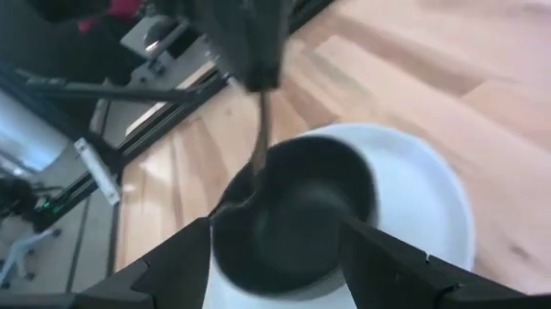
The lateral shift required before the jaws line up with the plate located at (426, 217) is 14 centimetres to the right.
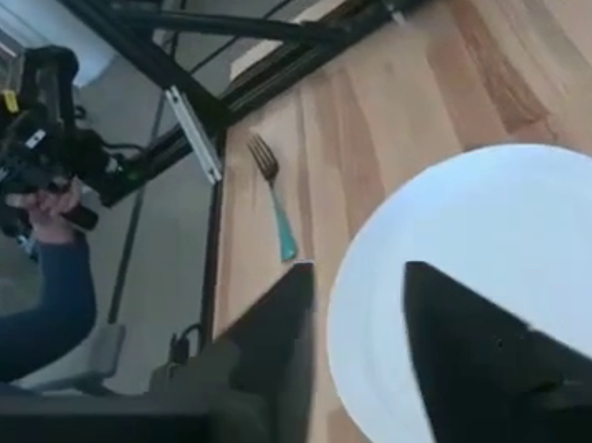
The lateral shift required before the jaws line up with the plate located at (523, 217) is 16 centimetres to the right.
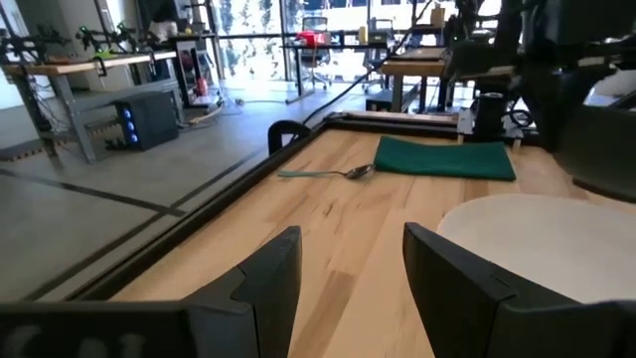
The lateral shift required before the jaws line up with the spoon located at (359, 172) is 5 centimetres to the right.
